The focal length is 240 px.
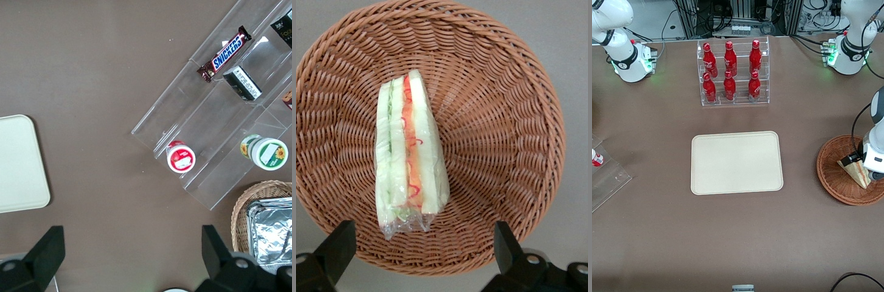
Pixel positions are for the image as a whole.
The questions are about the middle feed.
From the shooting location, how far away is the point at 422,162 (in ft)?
0.625

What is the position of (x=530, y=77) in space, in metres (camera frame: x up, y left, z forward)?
(0.062, -0.079, 0.211)

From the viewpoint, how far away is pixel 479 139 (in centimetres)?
27.2

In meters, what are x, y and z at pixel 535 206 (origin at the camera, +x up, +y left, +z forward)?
(-0.061, -0.096, 0.239)

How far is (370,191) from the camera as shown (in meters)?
0.301

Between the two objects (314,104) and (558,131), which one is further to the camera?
(314,104)

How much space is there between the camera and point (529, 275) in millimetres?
93

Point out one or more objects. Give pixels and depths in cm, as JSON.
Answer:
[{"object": "sandwich", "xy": [410, 155], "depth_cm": 19.4}, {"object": "basket", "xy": [515, 121], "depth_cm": 26.9}]

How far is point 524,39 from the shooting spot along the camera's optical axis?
258 millimetres

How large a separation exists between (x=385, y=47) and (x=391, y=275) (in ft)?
1.017

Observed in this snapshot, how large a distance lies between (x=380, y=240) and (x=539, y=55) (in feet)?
0.942

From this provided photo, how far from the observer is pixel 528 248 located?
1.034 feet

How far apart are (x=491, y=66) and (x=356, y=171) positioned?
20.2cm

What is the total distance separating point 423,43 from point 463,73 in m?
0.053

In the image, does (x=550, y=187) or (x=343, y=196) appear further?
(x=343, y=196)

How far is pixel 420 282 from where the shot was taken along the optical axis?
0.342 m

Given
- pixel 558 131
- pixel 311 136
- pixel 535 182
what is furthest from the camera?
pixel 311 136

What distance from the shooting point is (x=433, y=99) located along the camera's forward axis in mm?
266
